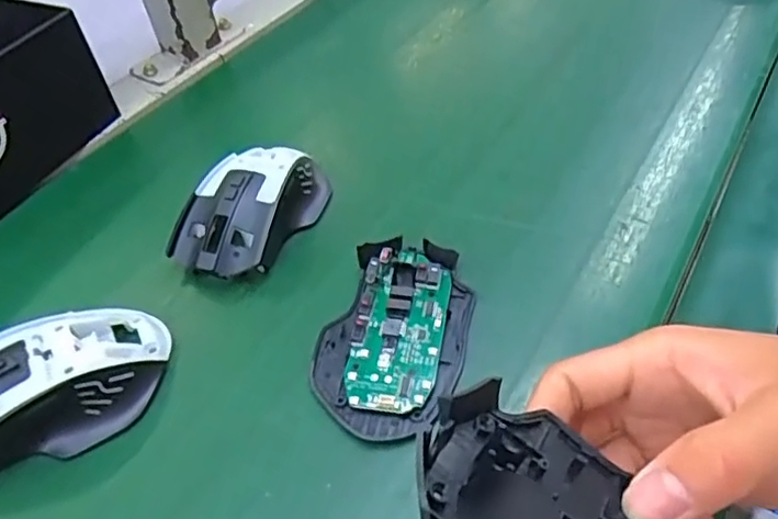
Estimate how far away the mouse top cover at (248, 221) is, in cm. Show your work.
Endpoints: (186, 271), (305, 153)
True span ≈ 10.3 cm
Span in the image = √((305 − 186)² + (271 − 153)²) = 168 px
Focal length ≈ 660 px
Depth = focal length × true span ÷ span in the image = 660 × 10.3 ÷ 168 = 40.5 cm
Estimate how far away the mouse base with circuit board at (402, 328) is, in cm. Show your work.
Endpoints: (395, 237), (394, 443)
True span ≈ 10.8 cm
Span in the image = √((395 − 394)² + (443 − 237)²) = 206 px
Depth = focal length × true span ÷ span in the image = 660 × 10.8 ÷ 206 = 34.6 cm
